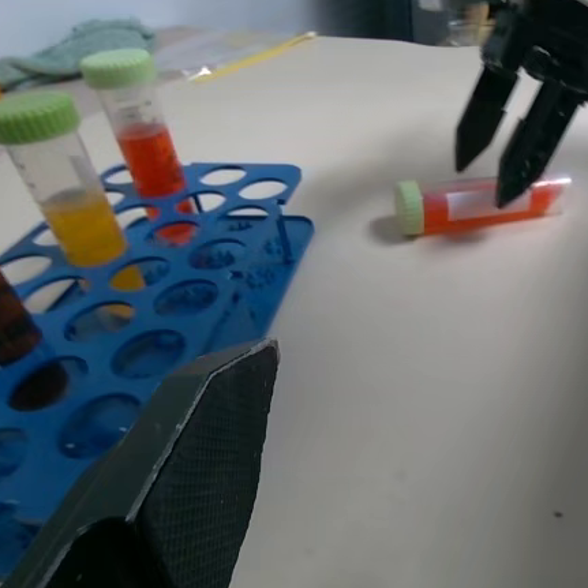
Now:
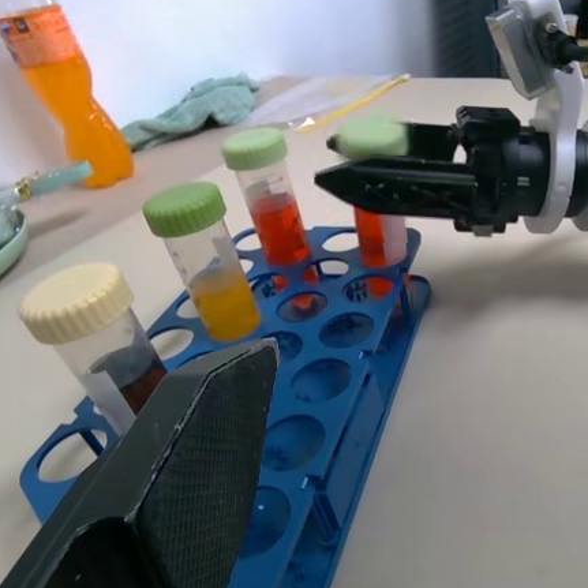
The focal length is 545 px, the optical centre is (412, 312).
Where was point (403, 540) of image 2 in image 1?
[265, 452]
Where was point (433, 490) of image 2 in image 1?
[299, 406]
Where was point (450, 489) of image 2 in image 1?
[316, 404]
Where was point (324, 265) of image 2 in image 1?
[201, 198]
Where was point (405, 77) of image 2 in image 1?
[310, 34]
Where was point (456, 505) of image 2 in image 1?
[320, 418]
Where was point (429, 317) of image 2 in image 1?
[310, 253]
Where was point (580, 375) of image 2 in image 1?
[450, 303]
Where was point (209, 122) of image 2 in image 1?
hidden
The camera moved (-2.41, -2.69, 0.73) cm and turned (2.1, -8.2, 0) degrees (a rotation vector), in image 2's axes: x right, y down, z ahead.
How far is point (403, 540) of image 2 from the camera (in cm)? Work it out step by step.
Same point in image 1: (265, 452)
Lens distortion: small
With the camera's turn undone = (265, 452) rotated by (-2.1, 8.2, 0) degrees = (345, 469)
Parallax in y = 469 - 540 = -71 px
Pixels from centre = 469 - 312 = 157 px
Depth = (focal length * move down - pixels from centre * move ahead) / parallax = (545 * (-2.69) - 157 * 0.73) / (-71) = (-1466.05 - 114.61) / (-71) = -1580.66 / (-71) = 22.3 cm
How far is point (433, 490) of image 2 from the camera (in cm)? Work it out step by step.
Same point in image 1: (299, 406)
Lens distortion: small
With the camera's turn undone = (299, 406) rotated by (-2.1, 8.2, 0) degrees = (378, 425)
Parallax in y = 425 - 490 = -65 px
Pixels from centre = 425 - 312 = 113 px
Depth = (focal length * move down - pixels from centre * move ahead) / parallax = (545 * (-2.69) - 113 * 0.73) / (-65) = (-1466.05 - 82.49) / (-65) = -1548.54 / (-65) = 23.8 cm
